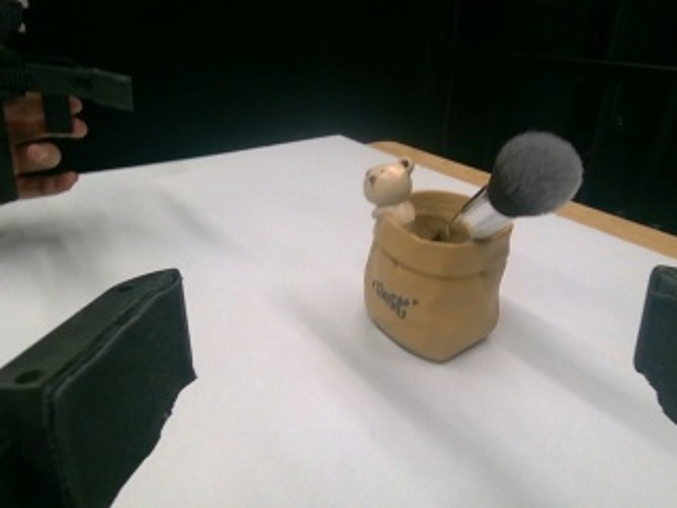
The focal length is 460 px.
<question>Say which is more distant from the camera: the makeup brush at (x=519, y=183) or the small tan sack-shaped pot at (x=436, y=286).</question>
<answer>The small tan sack-shaped pot.</answer>
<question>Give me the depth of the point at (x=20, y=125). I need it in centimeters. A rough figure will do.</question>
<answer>38 centimeters.</answer>
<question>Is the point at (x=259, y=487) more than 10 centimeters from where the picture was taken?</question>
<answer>Yes.</answer>
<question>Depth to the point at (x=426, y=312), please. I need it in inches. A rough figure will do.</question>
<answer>10 inches.</answer>
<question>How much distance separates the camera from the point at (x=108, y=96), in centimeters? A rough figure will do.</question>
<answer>36 centimeters.</answer>
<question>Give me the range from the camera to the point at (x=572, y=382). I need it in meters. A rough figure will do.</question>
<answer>0.25 meters.</answer>
